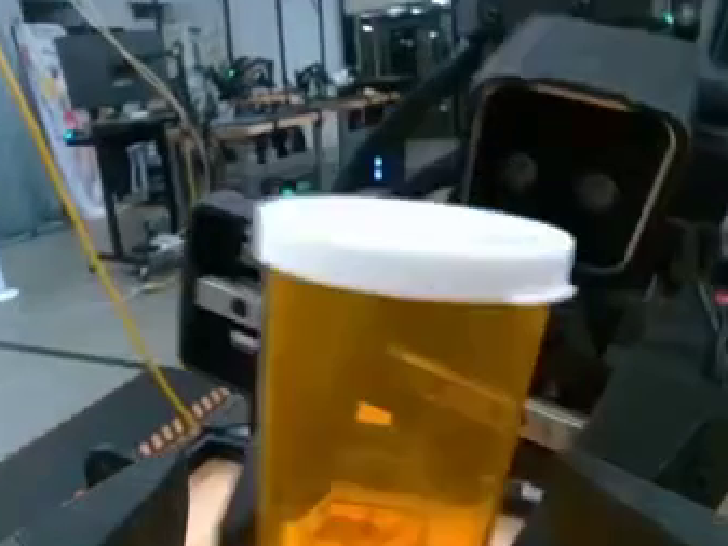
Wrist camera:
The move that takes the tool tip to the white cap seen at 394,247, in its own frame, is 0.2 centimeters to the right, 3.9 centimeters up and 0.7 centimeters back.
To line the gripper up with the orange medicine bottle seen at 413,288, it should move 0.4 centimeters to the right and 3.5 centimeters up.
The z-distance from the camera to the orange medicine bottle seen at 413,288 is 8.9 centimeters.
